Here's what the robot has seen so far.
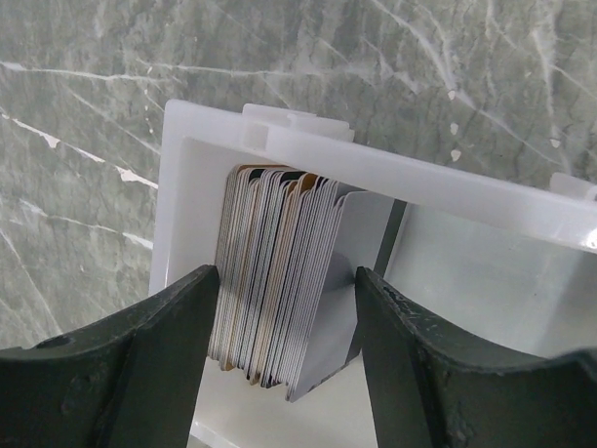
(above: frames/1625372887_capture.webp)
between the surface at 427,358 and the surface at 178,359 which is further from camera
surface at 178,359
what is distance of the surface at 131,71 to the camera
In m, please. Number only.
0.223
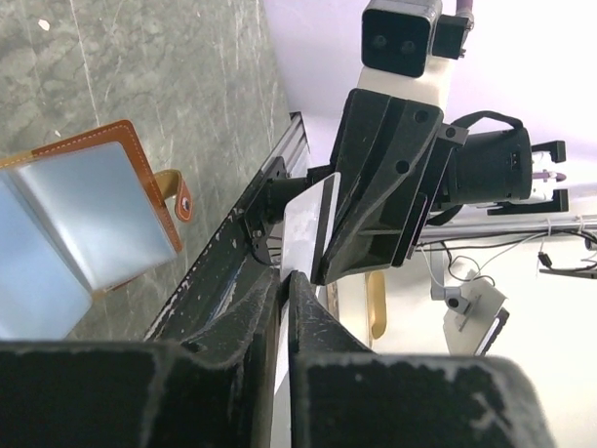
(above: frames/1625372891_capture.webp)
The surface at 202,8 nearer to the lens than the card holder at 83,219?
No
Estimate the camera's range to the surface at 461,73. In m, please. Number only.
0.690
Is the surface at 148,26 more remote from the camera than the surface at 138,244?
Yes
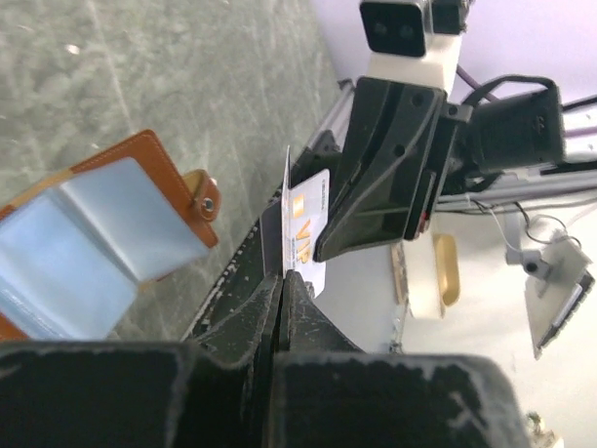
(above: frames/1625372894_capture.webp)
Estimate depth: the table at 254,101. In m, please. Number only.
0.467
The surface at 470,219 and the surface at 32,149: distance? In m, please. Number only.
0.997
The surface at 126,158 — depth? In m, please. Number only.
0.243
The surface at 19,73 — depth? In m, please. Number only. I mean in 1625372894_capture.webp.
0.240
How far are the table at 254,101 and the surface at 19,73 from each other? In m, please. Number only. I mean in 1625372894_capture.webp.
0.264
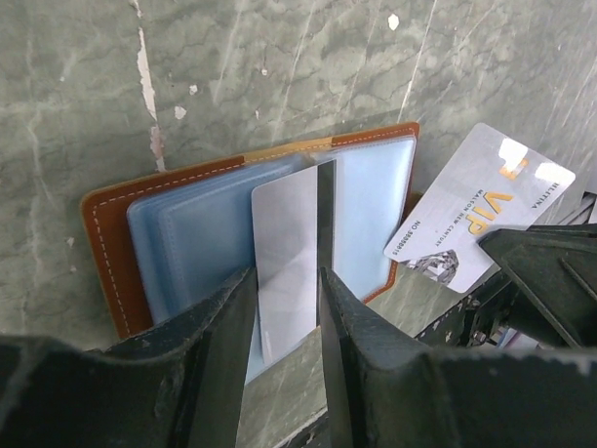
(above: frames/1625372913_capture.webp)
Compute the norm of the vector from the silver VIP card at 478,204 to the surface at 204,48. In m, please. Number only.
0.146
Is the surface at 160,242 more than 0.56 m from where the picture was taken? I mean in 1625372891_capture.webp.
No
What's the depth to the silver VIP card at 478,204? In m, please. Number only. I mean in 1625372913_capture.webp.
0.190
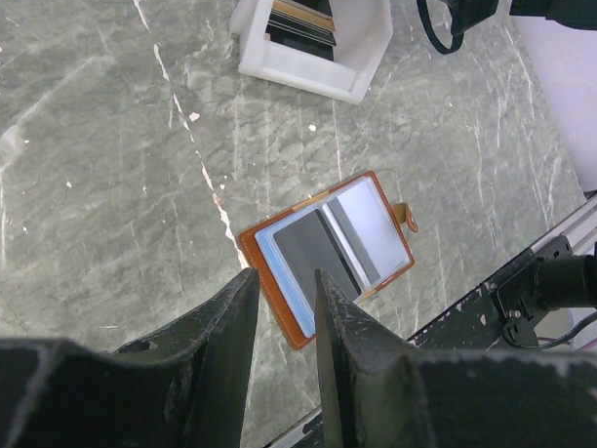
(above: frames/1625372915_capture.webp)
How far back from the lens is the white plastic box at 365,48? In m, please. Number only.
0.350
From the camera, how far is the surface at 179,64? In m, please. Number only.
0.309
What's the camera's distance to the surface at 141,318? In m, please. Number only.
0.257
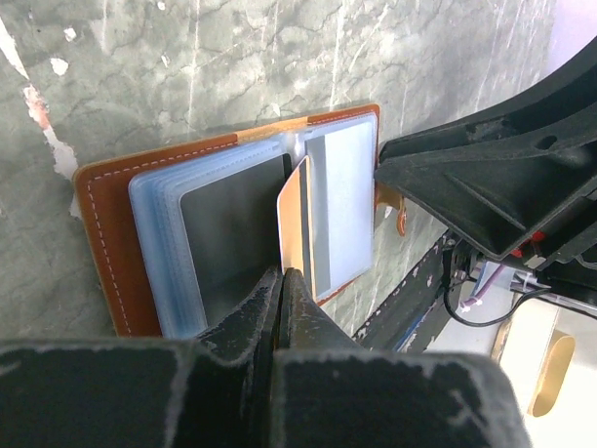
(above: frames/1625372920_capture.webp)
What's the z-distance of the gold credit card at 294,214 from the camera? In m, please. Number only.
0.163
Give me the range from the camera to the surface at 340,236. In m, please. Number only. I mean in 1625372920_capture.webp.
0.206
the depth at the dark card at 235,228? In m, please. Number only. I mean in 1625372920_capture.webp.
0.139
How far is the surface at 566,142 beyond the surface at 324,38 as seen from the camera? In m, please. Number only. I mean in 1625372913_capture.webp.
0.253
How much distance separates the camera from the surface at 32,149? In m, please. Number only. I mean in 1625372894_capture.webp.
0.242
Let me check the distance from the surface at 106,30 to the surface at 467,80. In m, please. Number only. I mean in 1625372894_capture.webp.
0.612
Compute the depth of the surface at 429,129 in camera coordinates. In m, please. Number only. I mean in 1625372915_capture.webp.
0.451
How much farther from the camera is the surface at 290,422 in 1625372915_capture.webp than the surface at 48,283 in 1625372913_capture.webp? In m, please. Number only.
0.179
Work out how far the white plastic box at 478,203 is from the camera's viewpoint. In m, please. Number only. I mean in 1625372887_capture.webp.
0.087
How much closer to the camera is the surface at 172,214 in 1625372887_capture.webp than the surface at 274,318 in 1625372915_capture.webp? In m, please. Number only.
0.171
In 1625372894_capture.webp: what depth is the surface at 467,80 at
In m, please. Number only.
0.690
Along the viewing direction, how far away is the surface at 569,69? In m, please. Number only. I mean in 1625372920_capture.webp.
0.184
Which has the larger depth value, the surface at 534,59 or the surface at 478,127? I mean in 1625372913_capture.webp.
surface at 534,59
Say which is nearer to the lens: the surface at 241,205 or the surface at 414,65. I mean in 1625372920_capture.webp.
surface at 241,205
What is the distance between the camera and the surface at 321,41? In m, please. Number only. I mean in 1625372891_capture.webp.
0.715
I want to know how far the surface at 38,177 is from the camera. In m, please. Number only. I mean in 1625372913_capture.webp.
0.104
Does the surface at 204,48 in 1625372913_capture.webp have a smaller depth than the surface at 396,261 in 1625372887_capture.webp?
Yes
